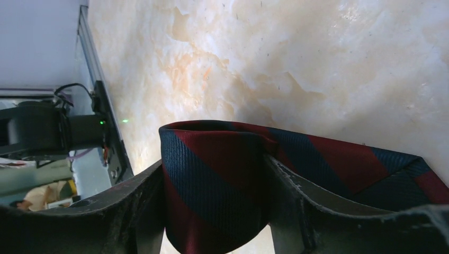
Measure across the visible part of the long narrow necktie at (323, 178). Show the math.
Real size ≈ 11.7 cm
Edges: (164, 190), (432, 171)
Apparent size = √((432 − 164)² + (190 − 171)²) = 269 px
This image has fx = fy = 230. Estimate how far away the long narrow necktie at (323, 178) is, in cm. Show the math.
Depth = focal length × real size ÷ apparent size = 230 × 11.7 ÷ 269 = 10.0 cm
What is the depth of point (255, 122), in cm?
16.1
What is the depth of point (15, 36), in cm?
51.4
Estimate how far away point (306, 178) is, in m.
0.129
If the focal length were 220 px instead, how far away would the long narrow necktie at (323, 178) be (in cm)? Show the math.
Depth = focal length × real size ÷ apparent size = 220 × 11.7 ÷ 269 = 9.6 cm
